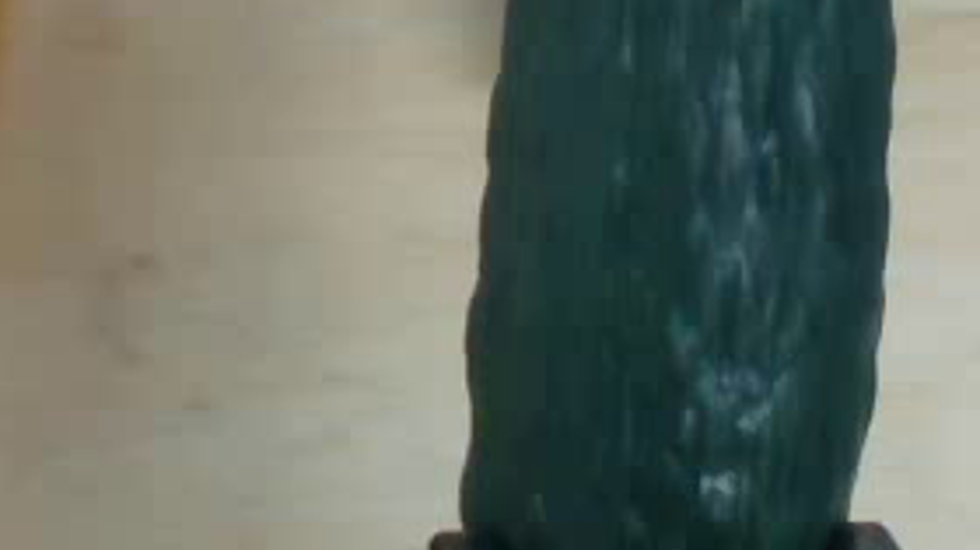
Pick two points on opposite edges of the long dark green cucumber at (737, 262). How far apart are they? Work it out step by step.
Actual size: about 3.6 cm
Opposite edges: (479, 239), (884, 276)
Size in pixels = sqrt((884 - 479)^2 + (276 - 239)^2) = 407 px
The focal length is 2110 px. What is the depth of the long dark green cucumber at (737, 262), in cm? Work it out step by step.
Depth = focal length * actual size / size in pixels = 2110 * 3.6 / 407 = 18.7 cm
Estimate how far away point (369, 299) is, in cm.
38.7
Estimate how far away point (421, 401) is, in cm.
38.0
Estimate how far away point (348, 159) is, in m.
0.40
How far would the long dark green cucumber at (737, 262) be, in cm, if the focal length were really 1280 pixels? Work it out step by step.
Depth = focal length * actual size / size in pixels = 1280 * 3.6 / 407 = 11.3 cm
